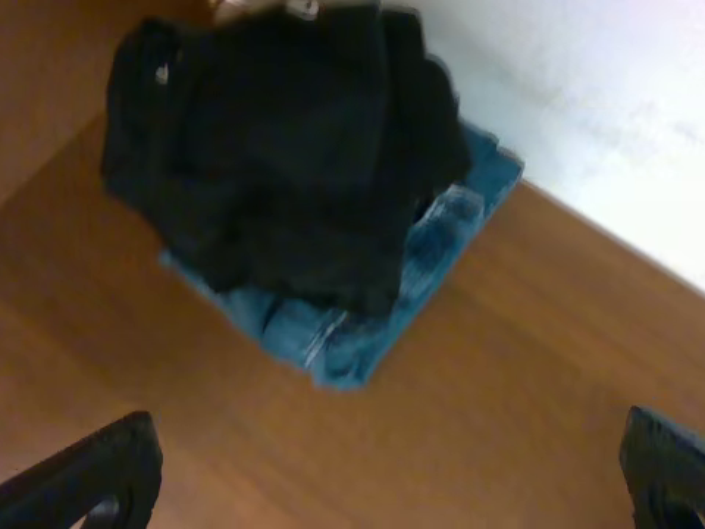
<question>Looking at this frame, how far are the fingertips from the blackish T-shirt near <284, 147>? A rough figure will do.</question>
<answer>22 cm</answer>
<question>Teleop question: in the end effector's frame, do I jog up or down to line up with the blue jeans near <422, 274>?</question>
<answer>down</answer>
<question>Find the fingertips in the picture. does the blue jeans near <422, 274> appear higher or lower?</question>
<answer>higher</answer>
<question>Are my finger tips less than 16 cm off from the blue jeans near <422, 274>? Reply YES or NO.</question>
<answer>NO</answer>
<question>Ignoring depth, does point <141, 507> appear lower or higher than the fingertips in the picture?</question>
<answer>lower</answer>
